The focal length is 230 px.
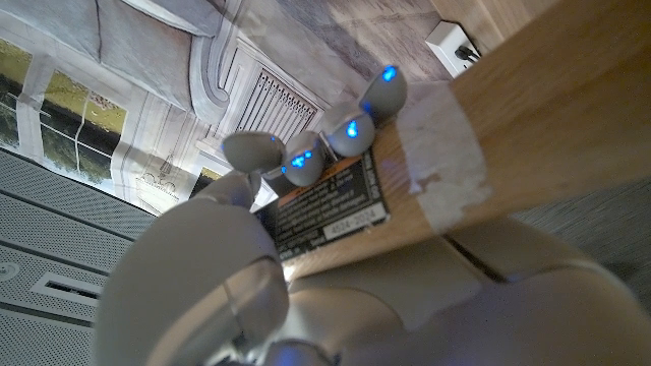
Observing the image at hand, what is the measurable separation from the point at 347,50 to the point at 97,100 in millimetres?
574

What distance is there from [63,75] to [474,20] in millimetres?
831

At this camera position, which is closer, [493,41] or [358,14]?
[493,41]

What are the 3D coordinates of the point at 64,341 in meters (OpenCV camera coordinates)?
(-1.036, 0.567, 0.918)

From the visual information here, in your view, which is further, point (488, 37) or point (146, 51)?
point (146, 51)

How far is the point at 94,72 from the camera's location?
0.501 metres

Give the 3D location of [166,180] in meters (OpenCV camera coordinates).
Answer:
(-0.417, -0.021, 0.612)

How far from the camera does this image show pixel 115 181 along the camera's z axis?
618 millimetres

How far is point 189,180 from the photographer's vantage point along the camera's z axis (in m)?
0.634

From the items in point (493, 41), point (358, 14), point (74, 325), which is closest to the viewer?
point (493, 41)

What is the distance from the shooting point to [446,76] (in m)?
0.549

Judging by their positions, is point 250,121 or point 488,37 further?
point 250,121

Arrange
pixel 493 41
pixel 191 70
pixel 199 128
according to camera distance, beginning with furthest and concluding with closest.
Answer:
1. pixel 199 128
2. pixel 191 70
3. pixel 493 41

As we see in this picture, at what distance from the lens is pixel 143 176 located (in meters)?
0.599

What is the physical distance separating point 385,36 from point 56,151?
0.822m

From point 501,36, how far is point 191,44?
553 mm

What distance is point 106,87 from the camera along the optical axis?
20.15 inches

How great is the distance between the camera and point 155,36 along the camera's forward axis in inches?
17.99

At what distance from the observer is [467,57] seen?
0.444m

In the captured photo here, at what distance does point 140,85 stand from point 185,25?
0.183 m

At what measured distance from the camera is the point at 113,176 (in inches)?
23.83

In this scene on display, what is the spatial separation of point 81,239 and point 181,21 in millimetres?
1259

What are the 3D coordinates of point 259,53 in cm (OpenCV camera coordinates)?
(-12.2, -25.1, 45.7)
